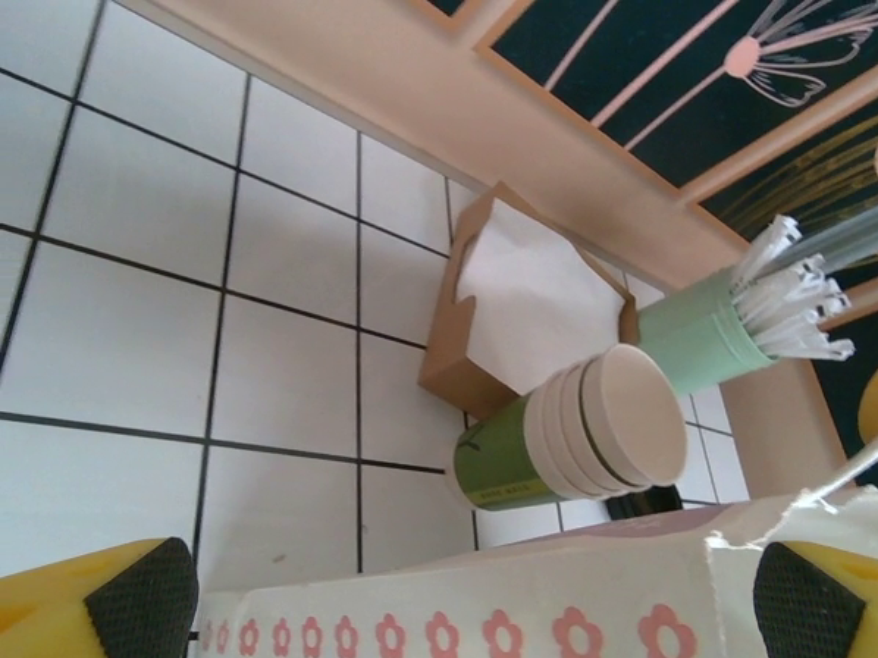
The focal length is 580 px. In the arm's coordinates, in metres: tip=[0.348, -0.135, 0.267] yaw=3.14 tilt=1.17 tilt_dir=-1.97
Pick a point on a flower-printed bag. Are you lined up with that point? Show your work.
Flower-printed bag: at (442, 632)
Going straight down, the gripper lands at: (87, 655)
Offset right in the picture ≈ 0.049 m
Offset up in the picture ≈ -0.001 m
Picture right, in the arm's axes = (cos(yaw), sin(yaw)) = (cos(3.14), sin(3.14)) = (-1.000, 0.002)
Picture up, in the arm's axes = (-sin(yaw), cos(yaw)) = (-0.002, -1.000)
Move = offset right × picture right + offset up × picture up = 0.049 × (-1.000, 0.002) + (-0.001) × (-0.002, -1.000) = (-0.049, 0.001) m
New position = tip + move = (0.348, -0.135) + (-0.049, 0.001) = (0.299, -0.134) m
Distance to move = √((-0.049)² + 0.001²) = 0.049 m
Lined up (within 0.02 m)? 0.049 ≥ 0.02, so no
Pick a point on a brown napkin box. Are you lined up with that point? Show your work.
Brown napkin box: at (521, 301)
Going straight down, the gripper lands at: (87, 655)
Offset right in the picture ≈ 0.243 m
Offset up in the picture ≈ 0.286 m
Picture right, in the arm's axes = (cos(yaw), sin(yaw)) = (cos(3.14), sin(3.14)) = (-1.000, 0.002)
Picture up, in the arm's axes = (-sin(yaw), cos(yaw)) = (-0.002, -1.000)
Move = offset right × picture right + offset up × picture up = 0.243 × (-1.000, 0.002) + 0.286 × (-0.002, -1.000) = (-0.244, -0.286) m
New position = tip + move = (0.348, -0.135) + (-0.244, -0.286) = (0.104, -0.421) m
Distance to move = √((-0.244)² + (-0.286)²) = 0.376 m
Lined up (within 0.02 m)? 0.376 ≥ 0.02, so no
